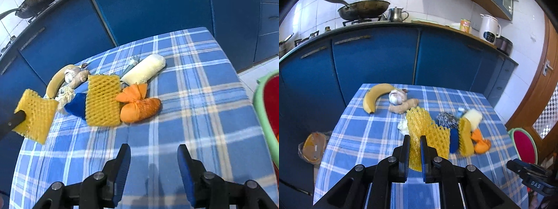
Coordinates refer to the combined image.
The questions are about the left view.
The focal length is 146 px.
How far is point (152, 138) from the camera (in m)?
0.20
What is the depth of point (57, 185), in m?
0.06
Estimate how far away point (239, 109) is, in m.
0.18
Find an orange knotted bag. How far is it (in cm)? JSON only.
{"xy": [139, 105], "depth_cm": 20.5}
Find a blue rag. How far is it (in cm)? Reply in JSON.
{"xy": [76, 104], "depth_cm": 22.0}
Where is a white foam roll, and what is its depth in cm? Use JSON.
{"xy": [144, 70], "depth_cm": 25.6}
